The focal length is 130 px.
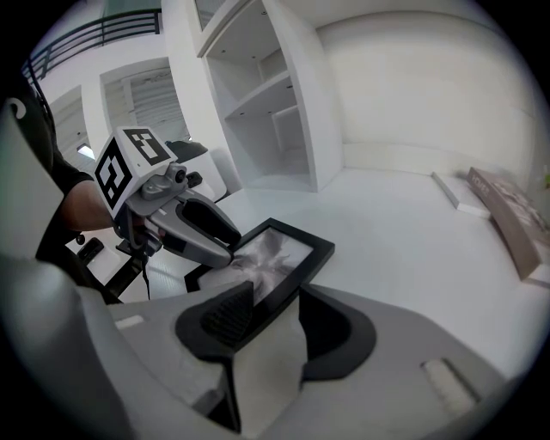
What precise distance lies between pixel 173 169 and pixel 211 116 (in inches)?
36.85

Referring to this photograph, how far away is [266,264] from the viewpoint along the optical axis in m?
0.145

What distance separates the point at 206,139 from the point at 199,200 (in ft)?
3.607

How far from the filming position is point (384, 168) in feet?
1.059

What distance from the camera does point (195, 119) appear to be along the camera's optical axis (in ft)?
2.848

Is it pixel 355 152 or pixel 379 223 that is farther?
pixel 355 152

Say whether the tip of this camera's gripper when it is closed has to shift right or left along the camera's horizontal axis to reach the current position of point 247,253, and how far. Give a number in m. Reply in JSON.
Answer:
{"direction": "left", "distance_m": 0.030}

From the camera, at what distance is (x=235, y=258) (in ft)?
0.538

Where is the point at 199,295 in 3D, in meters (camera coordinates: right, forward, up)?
(-0.048, 0.068, -0.048)

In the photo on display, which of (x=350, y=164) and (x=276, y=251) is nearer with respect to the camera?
(x=276, y=251)

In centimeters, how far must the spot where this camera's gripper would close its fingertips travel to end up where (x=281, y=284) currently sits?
3.2

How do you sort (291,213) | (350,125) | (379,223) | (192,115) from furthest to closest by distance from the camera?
(192,115) > (350,125) > (291,213) > (379,223)

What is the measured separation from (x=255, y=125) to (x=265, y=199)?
1.019 ft

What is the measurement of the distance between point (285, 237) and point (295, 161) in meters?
0.454

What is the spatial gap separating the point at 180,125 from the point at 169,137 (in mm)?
566

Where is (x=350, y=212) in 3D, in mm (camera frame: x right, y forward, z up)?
(126, 202, 11)

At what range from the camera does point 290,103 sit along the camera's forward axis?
0.348 meters

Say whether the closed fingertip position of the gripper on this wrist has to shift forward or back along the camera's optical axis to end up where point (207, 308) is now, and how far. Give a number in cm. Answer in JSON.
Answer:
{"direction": "back", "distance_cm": 5.3}

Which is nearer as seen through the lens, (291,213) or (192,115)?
(291,213)

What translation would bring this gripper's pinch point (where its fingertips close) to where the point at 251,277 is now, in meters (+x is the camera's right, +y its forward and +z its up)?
(-0.020, 0.029, -0.012)

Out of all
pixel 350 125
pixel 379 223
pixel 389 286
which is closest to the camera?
pixel 389 286

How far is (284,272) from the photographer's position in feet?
0.445

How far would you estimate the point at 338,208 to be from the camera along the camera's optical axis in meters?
0.220

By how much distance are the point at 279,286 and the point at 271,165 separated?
19.64 inches

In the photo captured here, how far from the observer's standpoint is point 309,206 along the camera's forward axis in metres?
0.247

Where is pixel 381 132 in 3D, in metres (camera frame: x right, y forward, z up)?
(0.314, 0.280, 0.258)

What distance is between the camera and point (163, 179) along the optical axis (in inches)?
4.91
